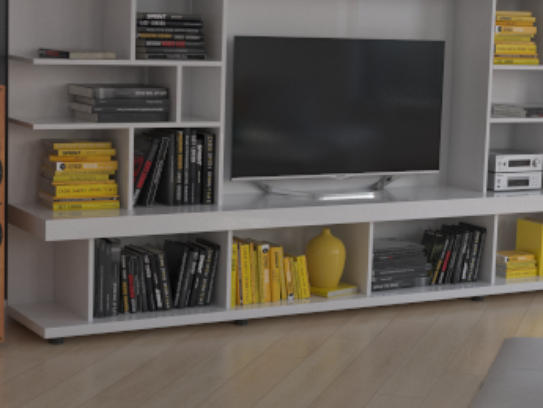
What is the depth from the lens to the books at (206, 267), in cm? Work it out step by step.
Edges: (205, 239), (203, 305)
True size parallel to the image plane ~ 28.4 cm
Size in pixels = sqrt((205 - 203)**2 + (305 - 239)**2) = 66 px
Focal length ~ 1400 px
Distance from the camera = focal length * true size / size in pixels = 1400 * 28.4 / 66 = 602.4 cm
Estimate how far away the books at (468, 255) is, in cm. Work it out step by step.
Edges: (471, 229), (465, 281)
True size parallel to the image plane ~ 24.9 cm
Size in pixels = sqrt((471 - 465)**2 + (281 - 229)**2) = 52 px
Distance from the camera = focal length * true size / size in pixels = 1400 * 24.9 / 52 = 670.4 cm
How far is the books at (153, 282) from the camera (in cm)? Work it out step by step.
Edges: (151, 247), (161, 309)
True size parallel to the image plane ~ 26.5 cm
Size in pixels = sqrt((161 - 151)**2 + (309 - 247)**2) = 63 px
Distance from the camera = focal length * true size / size in pixels = 1400 * 26.5 / 63 = 588.9 cm
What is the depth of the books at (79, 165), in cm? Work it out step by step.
Edges: (40, 165), (117, 165)
True size parallel to the image plane ~ 31.4 cm
Size in pixels = 117 - 40 = 77 px
Distance from the camera = focal length * true size / size in pixels = 1400 * 31.4 / 77 = 570.9 cm
